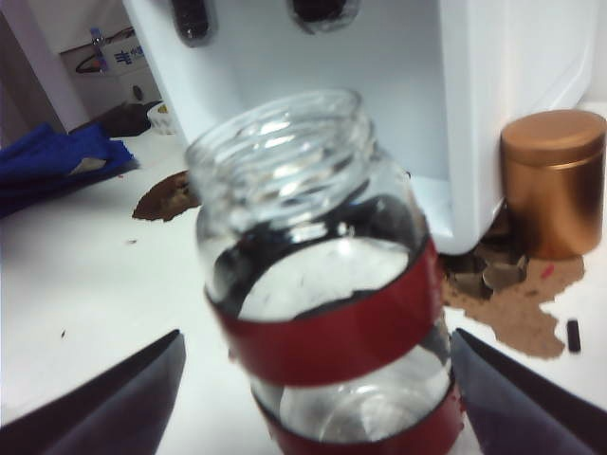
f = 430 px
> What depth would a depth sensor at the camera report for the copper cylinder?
Roughly 21.0 centimetres
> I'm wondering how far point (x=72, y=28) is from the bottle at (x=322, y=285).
Roughly 216.2 centimetres
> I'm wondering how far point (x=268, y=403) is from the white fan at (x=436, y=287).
Can't see any white fan
